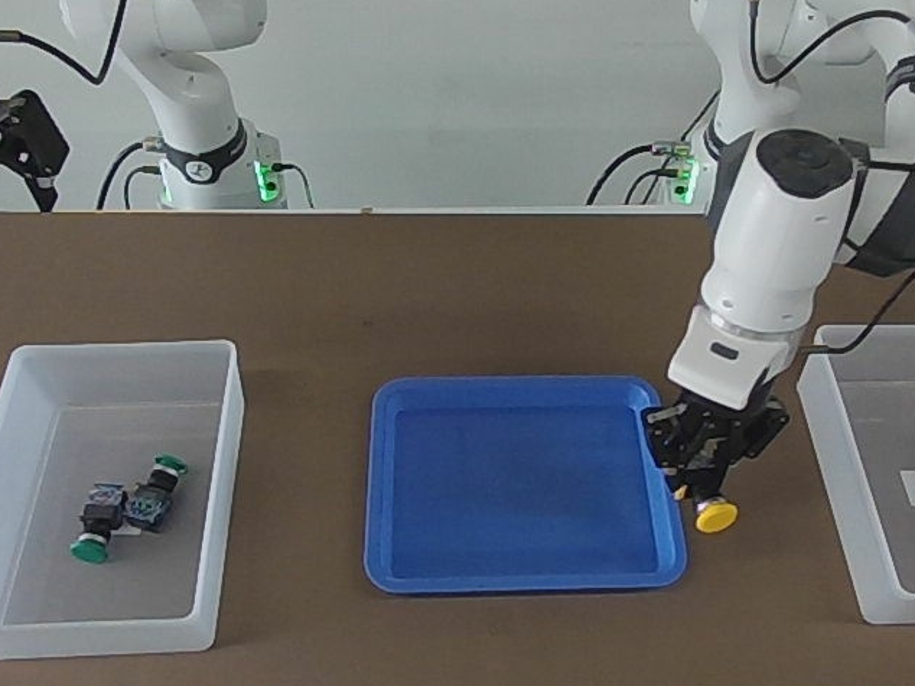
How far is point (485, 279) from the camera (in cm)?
117.4
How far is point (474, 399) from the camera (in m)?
1.045
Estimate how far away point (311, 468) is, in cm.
100.0
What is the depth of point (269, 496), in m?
0.976
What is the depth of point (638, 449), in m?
1.016
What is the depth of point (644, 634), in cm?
89.5
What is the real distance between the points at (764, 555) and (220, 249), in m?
0.794
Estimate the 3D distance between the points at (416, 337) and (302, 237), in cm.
23.9
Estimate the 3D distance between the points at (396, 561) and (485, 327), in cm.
34.0
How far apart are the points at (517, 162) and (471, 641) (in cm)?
134.6
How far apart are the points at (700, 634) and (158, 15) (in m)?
0.960
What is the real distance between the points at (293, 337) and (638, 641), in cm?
55.0
